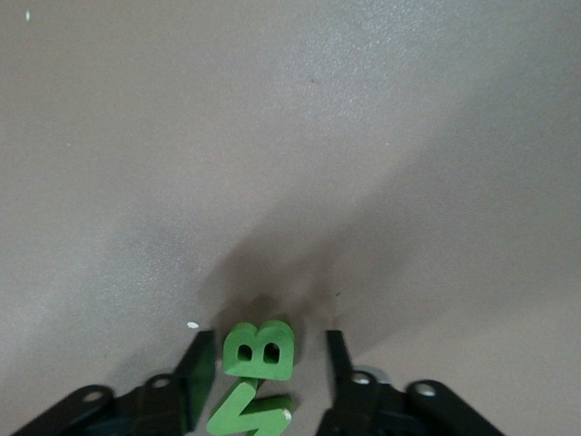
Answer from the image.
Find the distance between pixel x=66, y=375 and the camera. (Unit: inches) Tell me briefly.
It's roughly 6.6 in from the lens.
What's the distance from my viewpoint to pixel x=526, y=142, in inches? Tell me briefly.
Roughly 5.6 in from the viewpoint.
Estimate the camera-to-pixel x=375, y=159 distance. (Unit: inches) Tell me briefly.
Looks like 5.7 in.
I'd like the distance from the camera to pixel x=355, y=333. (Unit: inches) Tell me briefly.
Maybe 6.2 in.
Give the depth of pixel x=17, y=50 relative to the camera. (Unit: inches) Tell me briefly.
Somewhere near 5.7 in.
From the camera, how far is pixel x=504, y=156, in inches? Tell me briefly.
Around 5.7 in.
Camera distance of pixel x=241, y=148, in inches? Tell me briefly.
It's about 5.8 in away.
